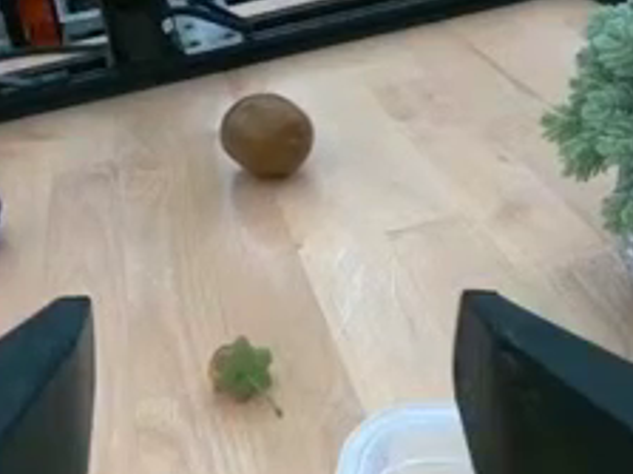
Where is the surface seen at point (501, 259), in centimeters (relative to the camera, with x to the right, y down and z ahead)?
(8.7, 1.0, 46.3)

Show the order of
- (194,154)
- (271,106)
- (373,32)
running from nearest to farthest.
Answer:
(271,106)
(194,154)
(373,32)

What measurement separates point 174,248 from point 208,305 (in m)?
0.07

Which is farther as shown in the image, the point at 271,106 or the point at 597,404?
the point at 271,106

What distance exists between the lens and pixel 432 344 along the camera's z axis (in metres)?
0.41

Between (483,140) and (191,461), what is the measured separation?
299mm

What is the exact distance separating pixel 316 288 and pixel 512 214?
114mm

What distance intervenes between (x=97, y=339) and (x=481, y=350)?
0.37m

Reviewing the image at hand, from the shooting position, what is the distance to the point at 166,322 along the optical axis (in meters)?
0.45

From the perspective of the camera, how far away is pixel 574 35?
708 millimetres

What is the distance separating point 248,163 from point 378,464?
0.30 m

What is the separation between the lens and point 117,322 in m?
0.46

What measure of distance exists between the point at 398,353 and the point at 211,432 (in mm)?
88

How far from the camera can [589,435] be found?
81mm

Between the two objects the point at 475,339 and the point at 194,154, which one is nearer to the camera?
the point at 475,339

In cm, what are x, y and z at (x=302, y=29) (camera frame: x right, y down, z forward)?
(-1.4, -17.4, 77.0)

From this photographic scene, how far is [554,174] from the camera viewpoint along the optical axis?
52.7 centimetres

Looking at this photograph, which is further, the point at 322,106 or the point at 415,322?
the point at 322,106

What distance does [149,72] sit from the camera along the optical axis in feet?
2.46

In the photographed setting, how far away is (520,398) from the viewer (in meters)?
0.09

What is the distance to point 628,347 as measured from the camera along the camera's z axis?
15.57 inches

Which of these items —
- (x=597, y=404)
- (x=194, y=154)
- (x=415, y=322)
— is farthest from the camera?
(x=194, y=154)

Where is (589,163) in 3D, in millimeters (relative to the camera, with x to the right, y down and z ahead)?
(105, -30, 379)
